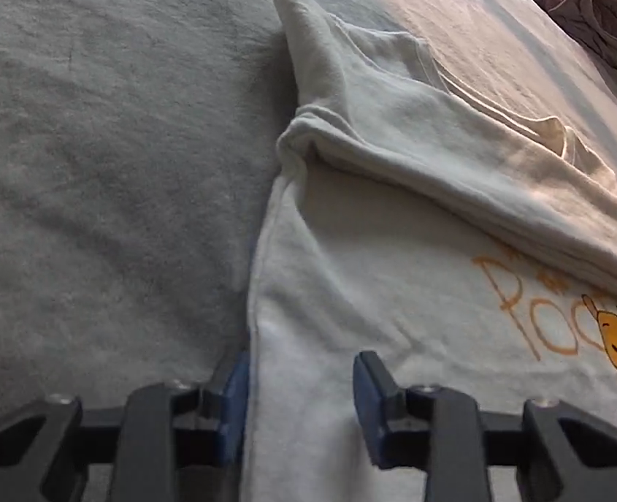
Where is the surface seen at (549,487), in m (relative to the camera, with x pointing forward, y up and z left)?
(0.073, -0.037, -0.037)

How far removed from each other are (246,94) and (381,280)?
10.5 cm

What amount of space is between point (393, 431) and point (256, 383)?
0.172 ft

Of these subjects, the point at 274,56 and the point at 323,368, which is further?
the point at 274,56

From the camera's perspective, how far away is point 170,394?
3.90 inches

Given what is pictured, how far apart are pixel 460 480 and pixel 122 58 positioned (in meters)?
0.205

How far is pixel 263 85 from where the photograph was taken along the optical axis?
250 millimetres

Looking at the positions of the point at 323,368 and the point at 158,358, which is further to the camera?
the point at 323,368

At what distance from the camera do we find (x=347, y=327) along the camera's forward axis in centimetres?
17.8

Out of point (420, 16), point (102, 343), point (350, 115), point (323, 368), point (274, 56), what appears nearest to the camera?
point (102, 343)

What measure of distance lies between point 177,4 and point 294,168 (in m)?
0.126

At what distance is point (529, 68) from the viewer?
528 mm

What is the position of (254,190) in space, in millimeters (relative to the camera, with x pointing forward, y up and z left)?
(204, 23, 20)

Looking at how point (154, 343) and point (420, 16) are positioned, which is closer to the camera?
point (154, 343)

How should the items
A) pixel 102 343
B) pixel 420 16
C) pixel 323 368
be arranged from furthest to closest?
pixel 420 16 → pixel 323 368 → pixel 102 343

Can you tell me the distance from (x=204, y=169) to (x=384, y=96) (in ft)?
0.407

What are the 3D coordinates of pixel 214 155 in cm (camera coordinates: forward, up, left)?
(20.3, 3.6, 3.6)

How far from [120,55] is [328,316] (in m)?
0.140

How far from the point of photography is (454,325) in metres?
0.207

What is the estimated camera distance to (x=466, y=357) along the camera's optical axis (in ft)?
0.658

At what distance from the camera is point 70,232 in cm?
15.1

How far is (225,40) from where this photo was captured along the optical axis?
0.260 m

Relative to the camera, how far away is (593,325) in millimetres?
266
